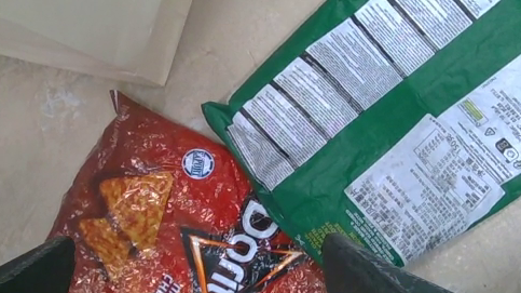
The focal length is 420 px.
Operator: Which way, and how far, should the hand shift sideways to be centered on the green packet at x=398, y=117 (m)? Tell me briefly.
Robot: Maybe 0.134 meters to the right.
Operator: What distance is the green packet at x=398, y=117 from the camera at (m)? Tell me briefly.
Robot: Somewhere near 0.293 meters.
